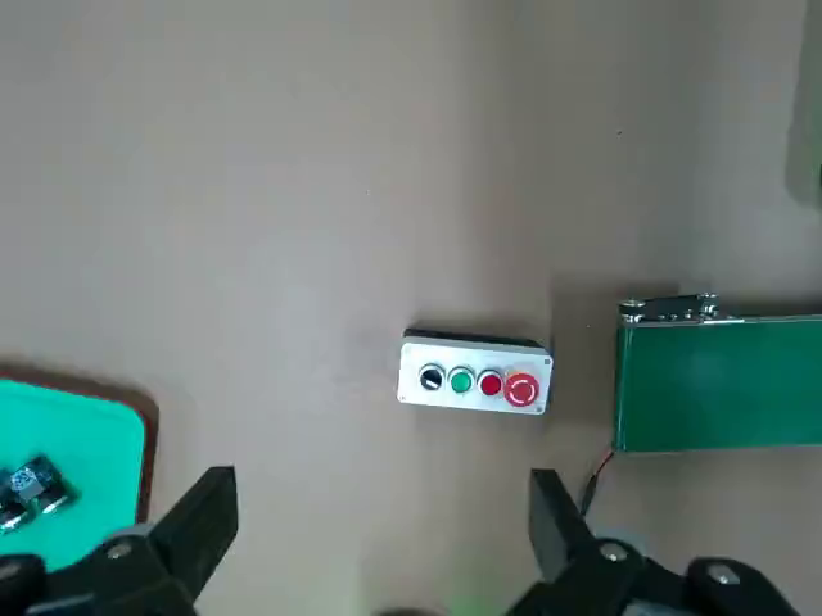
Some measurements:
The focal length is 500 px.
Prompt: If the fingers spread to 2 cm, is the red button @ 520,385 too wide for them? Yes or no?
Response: yes

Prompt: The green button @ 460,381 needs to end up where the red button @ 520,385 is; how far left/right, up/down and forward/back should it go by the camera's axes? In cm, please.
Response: right 6.6 cm, down 0.4 cm, back 0.6 cm

